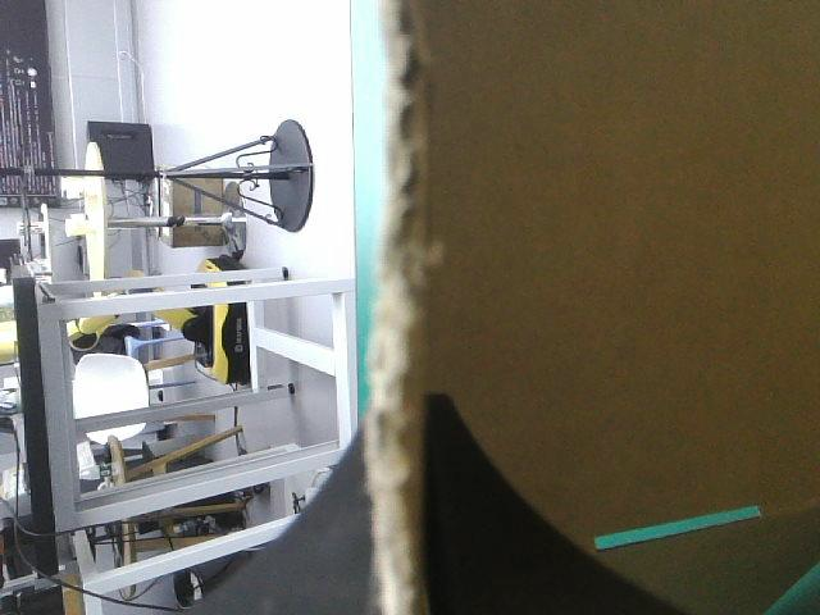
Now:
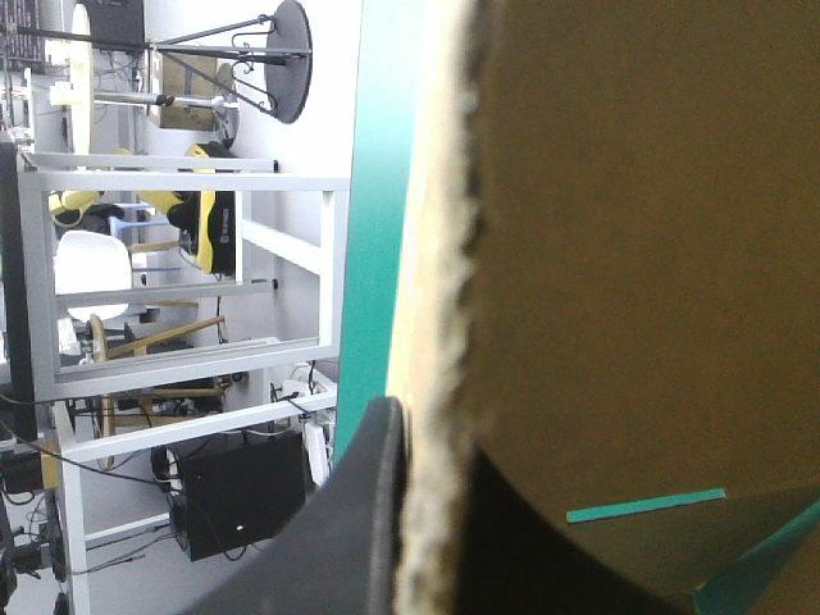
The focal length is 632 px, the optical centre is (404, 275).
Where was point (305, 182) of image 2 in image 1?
[315, 286]
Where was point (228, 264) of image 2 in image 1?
[244, 373]
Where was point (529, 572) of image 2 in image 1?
on the gripper
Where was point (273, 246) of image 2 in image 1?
[287, 351]
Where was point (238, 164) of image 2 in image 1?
[249, 275]
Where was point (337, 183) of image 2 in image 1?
[345, 284]
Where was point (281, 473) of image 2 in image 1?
hidden
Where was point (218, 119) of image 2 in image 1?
[227, 234]
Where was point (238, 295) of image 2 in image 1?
[255, 403]
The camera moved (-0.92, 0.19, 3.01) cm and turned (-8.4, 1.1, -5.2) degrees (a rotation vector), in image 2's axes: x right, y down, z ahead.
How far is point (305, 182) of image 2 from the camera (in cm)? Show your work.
Match in image 1: (315, 286)
Lens distortion: small
Corrected for the turn = (315, 286) rotated by (8.4, -1.1, 5.2) degrees = (305, 184)
Disparity in y = 184 - 182 = 2 px, too small to triangulate
Estimated depth: about 211.9 cm
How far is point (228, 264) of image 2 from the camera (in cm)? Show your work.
Match in image 1: (244, 373)
Lens distortion: small
Corrected for the turn = (244, 373) rotated by (8.4, -1.1, 5.2) degrees = (229, 265)
Disparity in x = 229 - 228 = 1 px, too small to triangulate
Estimated depth: about 352.5 cm
